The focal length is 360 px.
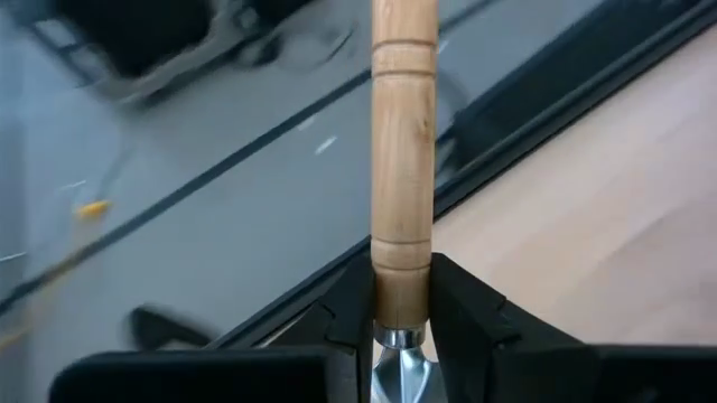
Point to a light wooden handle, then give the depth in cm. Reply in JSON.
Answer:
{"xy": [401, 134], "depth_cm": 8.9}

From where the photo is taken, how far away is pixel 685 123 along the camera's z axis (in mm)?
329

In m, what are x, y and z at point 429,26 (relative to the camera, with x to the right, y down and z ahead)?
(0.016, -0.043, 0.086)

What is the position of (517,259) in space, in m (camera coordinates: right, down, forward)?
(0.130, 0.045, 0.303)

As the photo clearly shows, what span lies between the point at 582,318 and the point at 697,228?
12.0cm

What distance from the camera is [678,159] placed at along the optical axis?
314 mm

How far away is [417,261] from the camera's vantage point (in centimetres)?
9.4

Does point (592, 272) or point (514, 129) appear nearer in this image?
point (592, 272)

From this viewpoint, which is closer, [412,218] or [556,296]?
[412,218]

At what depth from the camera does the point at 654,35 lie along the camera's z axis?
0.368 meters

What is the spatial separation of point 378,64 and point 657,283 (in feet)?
0.983

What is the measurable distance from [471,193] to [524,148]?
0.216ft

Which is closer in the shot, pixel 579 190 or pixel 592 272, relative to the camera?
pixel 592 272

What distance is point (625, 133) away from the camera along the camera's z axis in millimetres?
336

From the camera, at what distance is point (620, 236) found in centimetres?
29.3

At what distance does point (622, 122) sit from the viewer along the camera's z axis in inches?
13.48

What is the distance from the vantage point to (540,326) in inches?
2.51

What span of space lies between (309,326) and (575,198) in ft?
1.053
